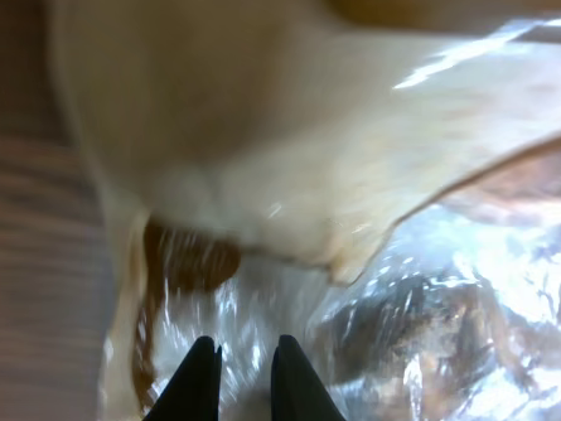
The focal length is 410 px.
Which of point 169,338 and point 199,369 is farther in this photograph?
point 169,338

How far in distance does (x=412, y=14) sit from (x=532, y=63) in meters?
0.030

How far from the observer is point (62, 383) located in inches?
4.58

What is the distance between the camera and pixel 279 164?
0.094 m

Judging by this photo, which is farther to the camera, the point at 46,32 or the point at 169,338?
the point at 169,338

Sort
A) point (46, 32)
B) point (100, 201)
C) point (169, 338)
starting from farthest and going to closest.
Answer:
point (169, 338), point (100, 201), point (46, 32)

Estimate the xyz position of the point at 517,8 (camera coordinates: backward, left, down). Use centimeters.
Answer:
(-8.5, -4.6, -4.0)

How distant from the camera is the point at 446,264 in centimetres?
11.5

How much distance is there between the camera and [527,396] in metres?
0.137

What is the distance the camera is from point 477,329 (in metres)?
0.122

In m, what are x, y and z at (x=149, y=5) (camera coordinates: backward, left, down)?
(-0.077, 0.025, -0.039)

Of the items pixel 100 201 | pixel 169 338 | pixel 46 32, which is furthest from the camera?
pixel 169 338

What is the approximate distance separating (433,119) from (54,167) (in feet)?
0.275

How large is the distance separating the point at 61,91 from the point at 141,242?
0.133ft

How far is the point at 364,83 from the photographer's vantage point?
8.7 centimetres

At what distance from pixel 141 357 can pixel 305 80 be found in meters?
0.089

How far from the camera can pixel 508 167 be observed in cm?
10.5

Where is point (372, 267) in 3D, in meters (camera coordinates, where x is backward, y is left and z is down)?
(-0.111, -0.024, 0.015)

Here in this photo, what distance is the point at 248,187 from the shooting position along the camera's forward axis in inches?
3.81

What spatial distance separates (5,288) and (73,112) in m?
0.052

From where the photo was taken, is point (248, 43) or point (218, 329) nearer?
point (248, 43)

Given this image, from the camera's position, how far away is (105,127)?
3.36 inches
